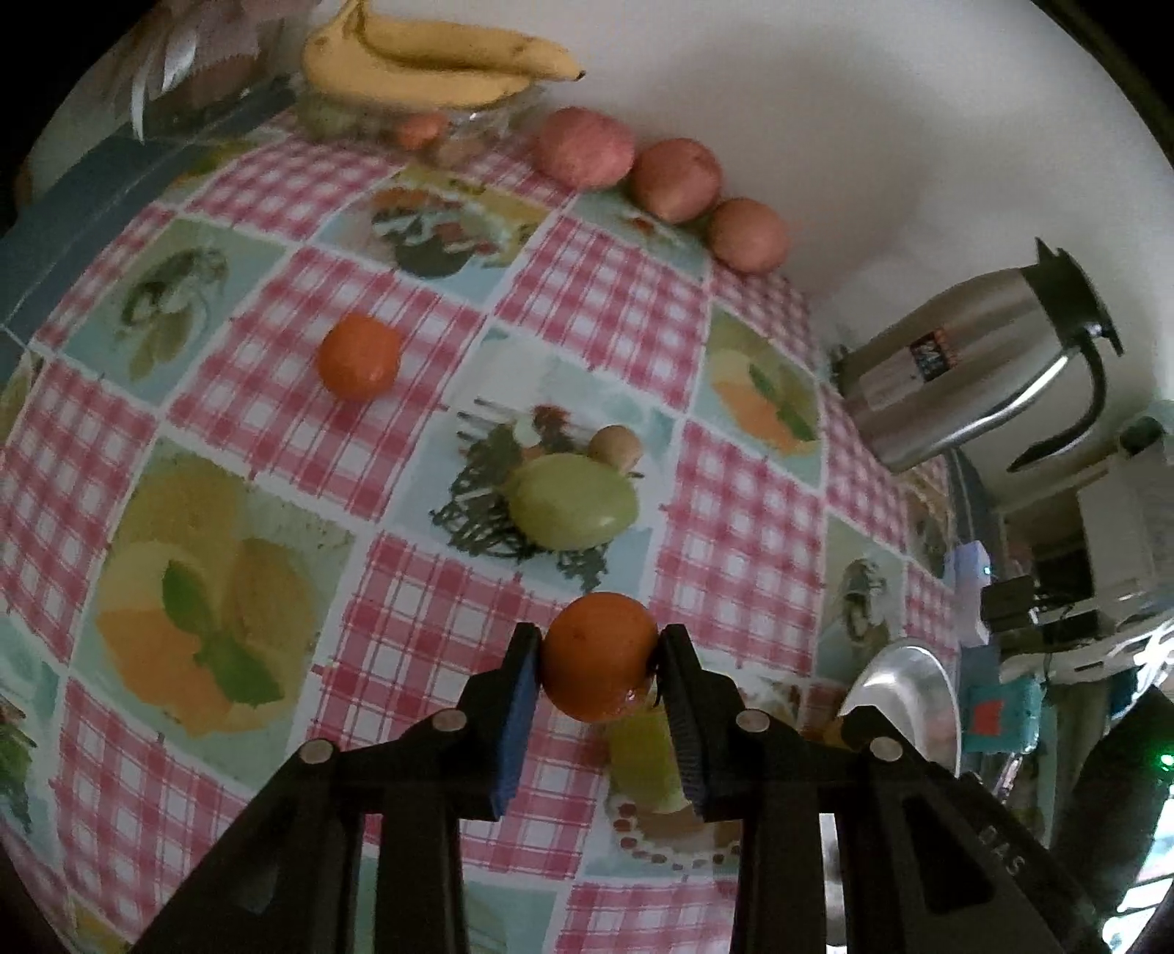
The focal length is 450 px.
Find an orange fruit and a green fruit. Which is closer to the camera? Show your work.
Orange fruit: pixel (596, 647), depth ≈ 10.9 cm
Green fruit: pixel (569, 501), depth ≈ 16.7 cm
Depths: 10.9 < 16.7
Closer to the camera: orange fruit
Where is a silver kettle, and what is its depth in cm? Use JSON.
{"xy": [963, 362], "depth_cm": 24.7}
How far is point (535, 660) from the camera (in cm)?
11.1
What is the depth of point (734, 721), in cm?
7.5
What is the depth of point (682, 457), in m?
0.24
